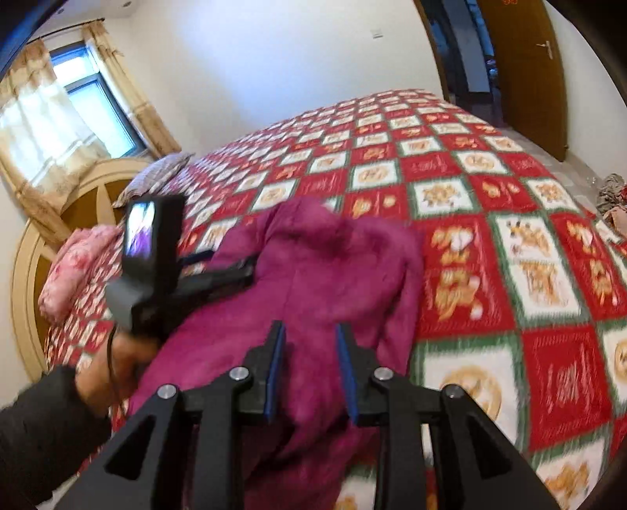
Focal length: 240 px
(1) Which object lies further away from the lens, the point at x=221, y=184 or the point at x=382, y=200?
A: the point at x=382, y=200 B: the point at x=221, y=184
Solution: B
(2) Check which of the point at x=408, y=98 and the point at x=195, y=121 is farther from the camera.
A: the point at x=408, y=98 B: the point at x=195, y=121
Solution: B
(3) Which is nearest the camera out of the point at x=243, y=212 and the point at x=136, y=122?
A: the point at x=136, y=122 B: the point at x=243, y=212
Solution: B
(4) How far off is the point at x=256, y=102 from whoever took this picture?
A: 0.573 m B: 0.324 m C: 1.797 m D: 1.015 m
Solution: C
